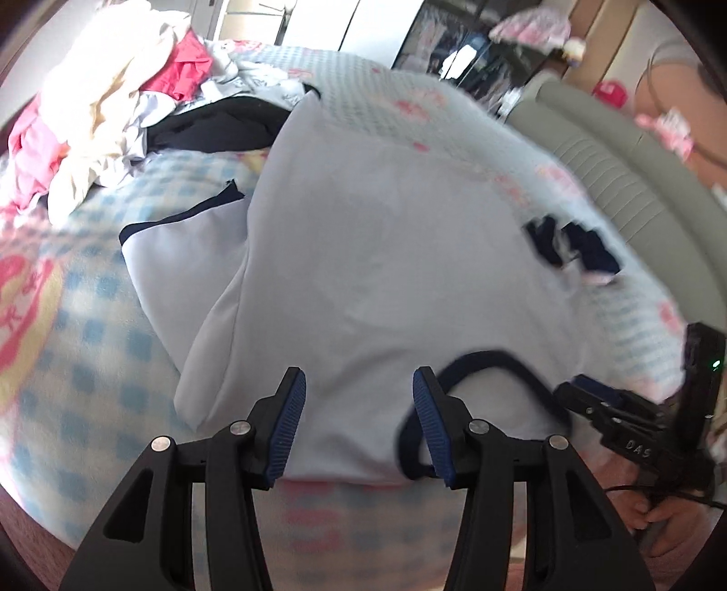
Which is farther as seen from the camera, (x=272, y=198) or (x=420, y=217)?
(x=420, y=217)

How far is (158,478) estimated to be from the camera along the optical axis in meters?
0.049

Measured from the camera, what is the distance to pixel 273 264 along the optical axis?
0.571 ft

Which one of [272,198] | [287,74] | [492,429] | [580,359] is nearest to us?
[492,429]

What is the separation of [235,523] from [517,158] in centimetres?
92.2

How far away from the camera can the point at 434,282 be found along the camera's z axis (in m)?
0.215

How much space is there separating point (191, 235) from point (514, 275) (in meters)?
0.304

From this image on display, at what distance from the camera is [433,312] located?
7.71 inches

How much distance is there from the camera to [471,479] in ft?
0.203

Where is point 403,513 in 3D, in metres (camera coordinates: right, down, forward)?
(0.025, 0.113, 0.118)

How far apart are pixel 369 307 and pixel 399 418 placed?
0.072 meters

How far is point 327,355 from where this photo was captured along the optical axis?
0.155 meters

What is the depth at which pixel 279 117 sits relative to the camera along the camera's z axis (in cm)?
28.7

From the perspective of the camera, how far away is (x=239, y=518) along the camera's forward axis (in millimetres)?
43

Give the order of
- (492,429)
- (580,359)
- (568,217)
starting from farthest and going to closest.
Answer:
(568,217) > (580,359) > (492,429)

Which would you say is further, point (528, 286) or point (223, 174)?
point (528, 286)

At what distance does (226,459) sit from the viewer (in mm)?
61

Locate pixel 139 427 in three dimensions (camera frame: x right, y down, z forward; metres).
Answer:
(-0.105, 0.061, 0.095)

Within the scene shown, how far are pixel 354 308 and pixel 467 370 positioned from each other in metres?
0.089

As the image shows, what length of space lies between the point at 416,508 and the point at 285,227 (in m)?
0.203

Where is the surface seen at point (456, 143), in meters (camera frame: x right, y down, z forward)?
(0.256, -0.403, 0.604)

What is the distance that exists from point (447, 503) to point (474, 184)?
0.443 m

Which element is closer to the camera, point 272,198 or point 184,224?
point 184,224
